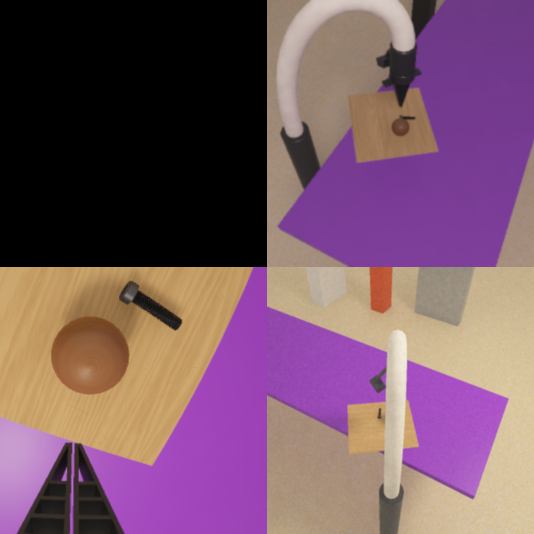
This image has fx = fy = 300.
<question>distance from camera to the bolt at (149,305)? A rough figure will do. Use a full sentence.</question>
<answer>Along the camera's viewing axis, the bolt at (149,305) is 23 cm out.</answer>
<question>Let me know the depth of the ball at (89,355). A rough figure will do. Tell me briefly.</question>
<answer>The depth of the ball at (89,355) is 20 cm.</answer>
<question>Camera distance of the surface at (246,418)? A rough figure will do. Tell me briefly.</question>
<answer>The surface at (246,418) sits 31 cm from the camera.</answer>
<question>The surface at (224,349) is how far from the camera? A rough figure will do. Use a full sentence.</question>
<answer>In camera coordinates, the surface at (224,349) has a depth of 27 cm.</answer>
<question>Checking: how far is the surface at (105,431) from my camera right now? A rough figure will do. Use a full sentence.</question>
<answer>Along the camera's viewing axis, the surface at (105,431) is 29 cm out.</answer>
<question>Estimate the camera's range to the surface at (248,371). A rough figure will do. Use a full sentence.</question>
<answer>Relative to the camera, the surface at (248,371) sits at a depth of 29 cm.</answer>
<question>Which is closer to where the photo was taken from, the surface at (82,354) or the surface at (22,395)? Use a full sentence.</question>
<answer>Of the two, the surface at (82,354) and the surface at (22,395), the one nearest the camera is the surface at (82,354).</answer>
<question>the surface at (13,319) further than 40 cm from cam
True or false?</question>
<answer>false</answer>
